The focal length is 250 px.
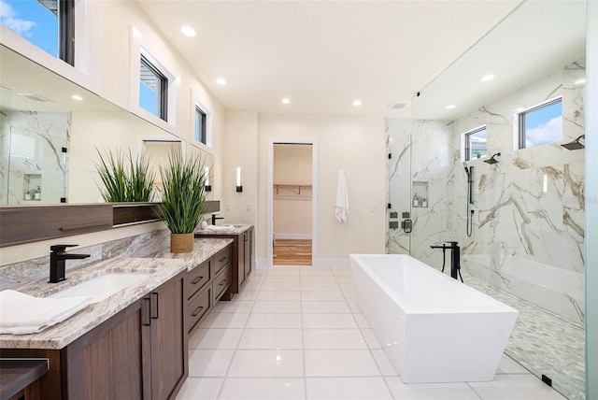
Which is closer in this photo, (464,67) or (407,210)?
(464,67)

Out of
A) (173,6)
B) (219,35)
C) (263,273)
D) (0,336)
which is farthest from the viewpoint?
(263,273)

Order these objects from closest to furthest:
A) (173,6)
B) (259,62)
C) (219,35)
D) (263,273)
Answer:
(173,6), (219,35), (259,62), (263,273)

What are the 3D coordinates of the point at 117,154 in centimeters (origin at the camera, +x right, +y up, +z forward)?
(-128, 32, 173)

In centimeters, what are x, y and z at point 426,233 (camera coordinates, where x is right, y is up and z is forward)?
(180, -47, 346)

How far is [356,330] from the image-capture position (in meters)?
2.37

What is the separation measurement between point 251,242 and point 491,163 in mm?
3296

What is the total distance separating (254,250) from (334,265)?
1482 mm

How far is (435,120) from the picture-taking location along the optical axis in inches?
137

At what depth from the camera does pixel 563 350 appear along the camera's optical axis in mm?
1837

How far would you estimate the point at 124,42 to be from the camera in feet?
6.11

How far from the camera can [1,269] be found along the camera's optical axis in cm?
108

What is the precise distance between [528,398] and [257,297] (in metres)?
2.52

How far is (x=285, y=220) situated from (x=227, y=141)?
11.3 feet

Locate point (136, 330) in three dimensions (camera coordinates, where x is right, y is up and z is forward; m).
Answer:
(-0.72, -0.58, 1.09)

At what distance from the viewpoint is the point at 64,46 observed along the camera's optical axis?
1.44 m

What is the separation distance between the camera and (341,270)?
4.34 metres

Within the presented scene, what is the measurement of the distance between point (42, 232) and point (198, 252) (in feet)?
3.45

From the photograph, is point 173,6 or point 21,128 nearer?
point 21,128

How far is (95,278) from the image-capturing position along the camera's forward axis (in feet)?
4.51

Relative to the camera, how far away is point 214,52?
8.70ft

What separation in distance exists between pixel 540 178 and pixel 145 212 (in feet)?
11.2
